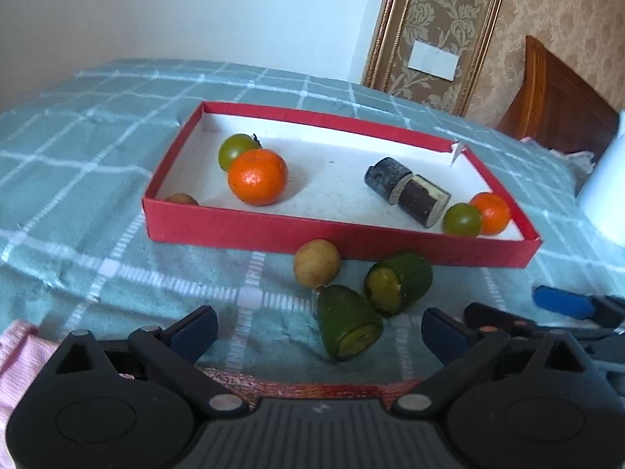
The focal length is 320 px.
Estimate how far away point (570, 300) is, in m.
0.188
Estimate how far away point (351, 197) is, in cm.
27.4
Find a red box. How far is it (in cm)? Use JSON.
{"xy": [328, 152], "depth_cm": 32.9}
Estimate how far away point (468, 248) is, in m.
0.220
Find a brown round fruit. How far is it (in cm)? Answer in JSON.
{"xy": [318, 259], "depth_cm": 17.8}
